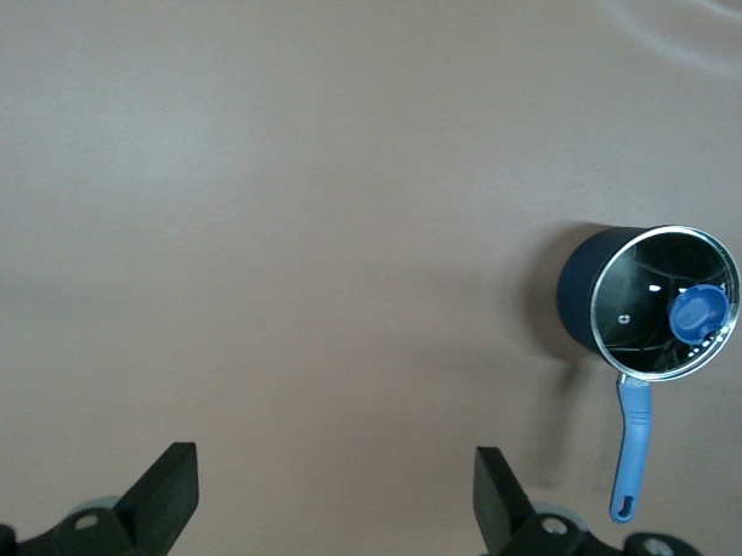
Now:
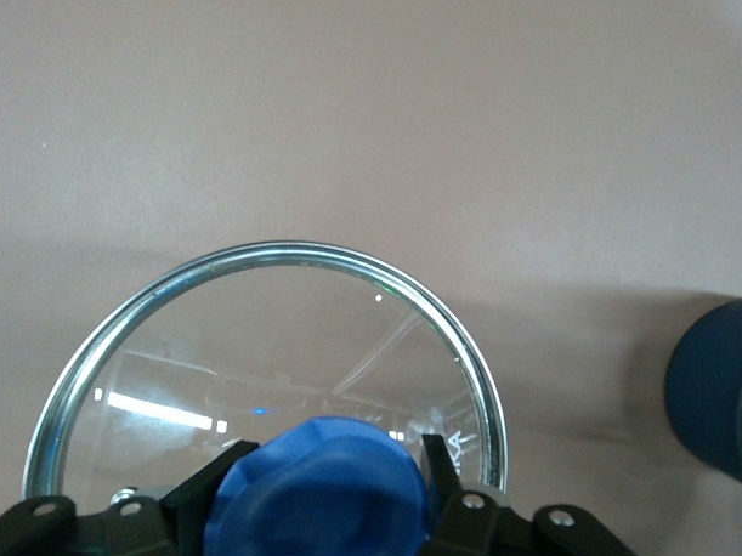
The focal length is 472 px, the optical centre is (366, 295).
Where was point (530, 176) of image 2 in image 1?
[458, 136]
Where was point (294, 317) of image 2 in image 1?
[287, 240]
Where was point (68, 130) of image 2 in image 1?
[123, 106]
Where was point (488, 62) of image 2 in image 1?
[427, 50]
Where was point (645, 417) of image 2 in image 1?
[542, 313]
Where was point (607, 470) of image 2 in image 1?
[514, 351]
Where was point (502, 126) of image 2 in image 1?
[437, 99]
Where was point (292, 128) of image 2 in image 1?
[283, 102]
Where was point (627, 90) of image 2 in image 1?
[532, 70]
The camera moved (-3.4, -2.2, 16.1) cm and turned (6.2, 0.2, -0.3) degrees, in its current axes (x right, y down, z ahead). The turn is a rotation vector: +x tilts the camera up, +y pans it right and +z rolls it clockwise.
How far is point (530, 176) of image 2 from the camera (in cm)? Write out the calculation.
In image 1: (458, 136)
Lens distortion: small
Corrected for the turn = (458, 136) rotated by (-6.2, -0.2, 0.3) degrees = (454, 192)
Shift in x = 454 - 530 = -76 px
Pixels from centre = 454 - 366 = 88 px
Depth = (focal length × move right - pixels from centre × move ahead) / shift = (472 × (-3.4) - 88 × 16.1) / (-76) = (-1604.8 - 1416.8) / (-76) = -3021.6 / (-76) = 39.8 cm
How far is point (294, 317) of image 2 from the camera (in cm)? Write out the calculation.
In image 1: (287, 240)
Lens distortion: small
Corrected for the turn = (287, 240) rotated by (-6.2, -0.2, 0.3) degrees = (286, 291)
Shift in y = 291 - 317 = -26 px
Pixels from centre = 291 - 295 = -4 px
Depth = (focal length × move down - pixels from centre × move ahead) / shift = (472 × (-2.2) - (-4) × 16.1) / (-26) = (-1038.4 - (-64.4)) / (-26) = -974 / (-26) = 37.5 cm
